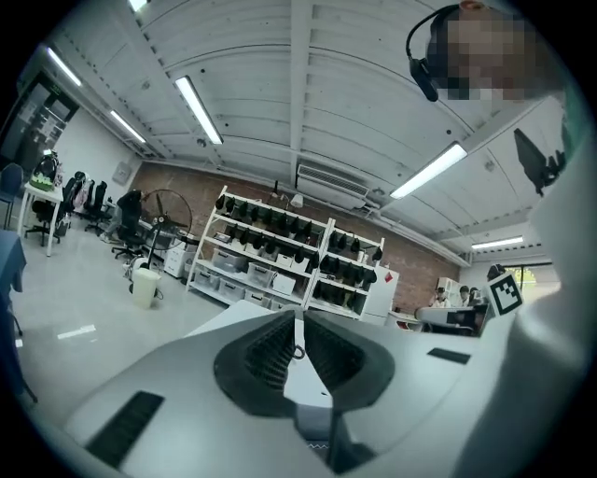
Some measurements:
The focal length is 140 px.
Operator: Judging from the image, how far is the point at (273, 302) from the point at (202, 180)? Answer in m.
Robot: 3.623 metres.
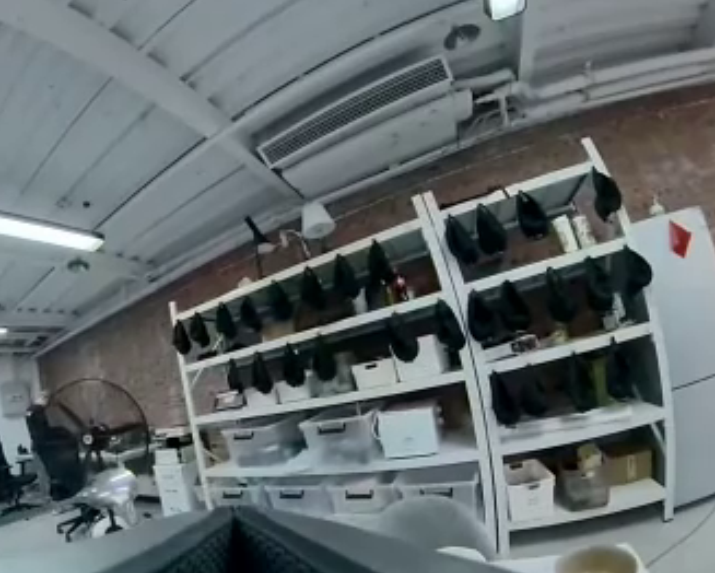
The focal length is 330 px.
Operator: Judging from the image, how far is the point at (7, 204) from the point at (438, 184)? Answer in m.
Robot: 3.420 metres.
